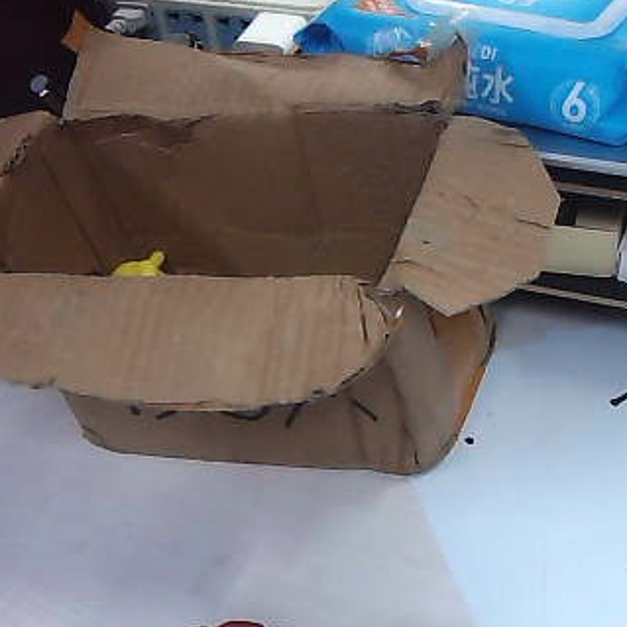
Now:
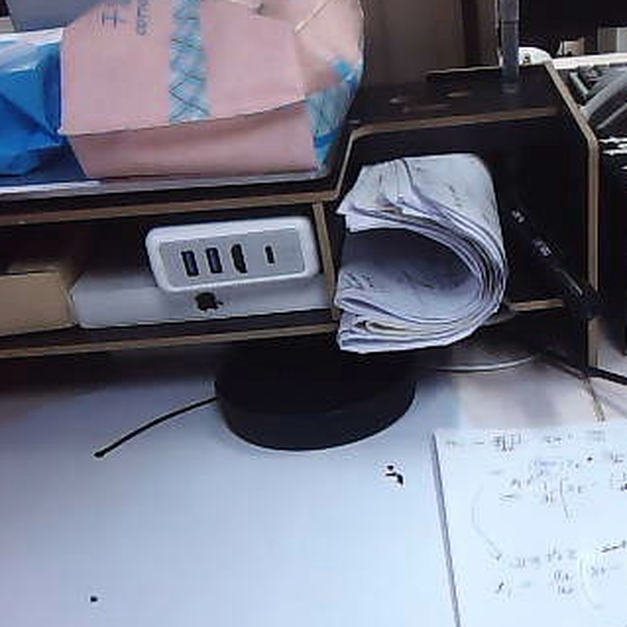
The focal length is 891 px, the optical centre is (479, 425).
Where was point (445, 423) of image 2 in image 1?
out of view
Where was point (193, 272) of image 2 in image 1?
out of view
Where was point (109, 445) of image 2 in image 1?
[621, 394]
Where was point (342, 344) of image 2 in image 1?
out of view
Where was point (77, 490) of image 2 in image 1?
[601, 439]
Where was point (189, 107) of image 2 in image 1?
out of view
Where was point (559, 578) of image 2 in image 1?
out of view
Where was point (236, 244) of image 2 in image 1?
out of view
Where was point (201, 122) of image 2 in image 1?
out of view
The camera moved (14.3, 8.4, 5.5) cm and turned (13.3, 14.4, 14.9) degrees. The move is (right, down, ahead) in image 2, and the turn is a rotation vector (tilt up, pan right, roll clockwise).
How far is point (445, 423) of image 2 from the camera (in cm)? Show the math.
In image 1: out of view, so can't triangulate
Depth ≈ 43.5 cm
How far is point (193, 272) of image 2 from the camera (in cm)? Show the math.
In image 1: out of view, so can't triangulate
Depth ≈ 42.7 cm
